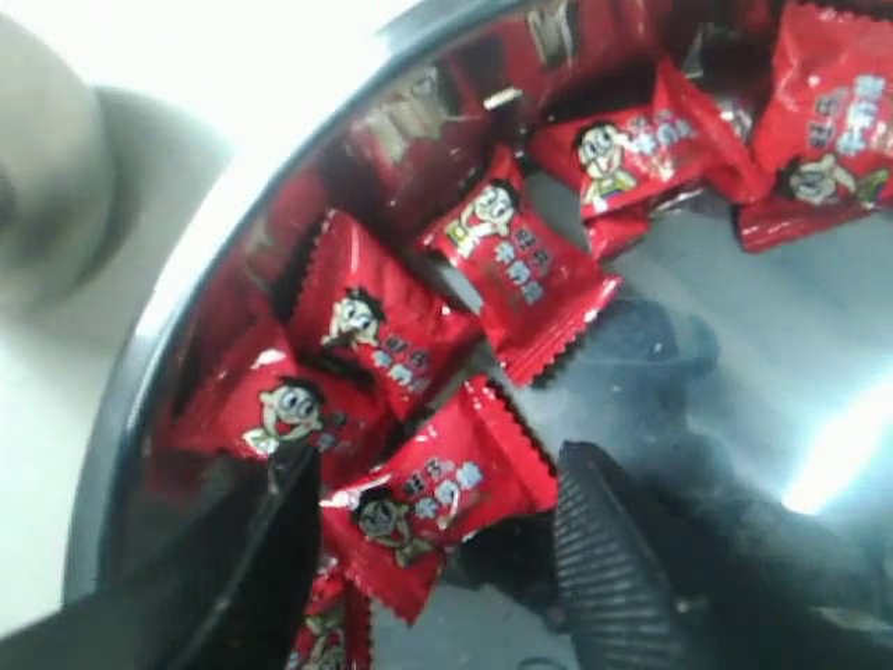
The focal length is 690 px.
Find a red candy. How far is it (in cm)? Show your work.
Location: (469, 473)
Edge pixels: (348, 576), (522, 433)
Apparent size = sqrt((522 - 348)**2 + (576 - 433)**2) = 225 px
Physical size ~ 4.4 cm
Distance from the camera = focal length * physical size / apparent size = 690 * 4.4 / 225 = 13.5 cm
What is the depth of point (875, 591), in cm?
12.3
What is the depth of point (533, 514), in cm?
13.7
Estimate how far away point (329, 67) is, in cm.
11.5
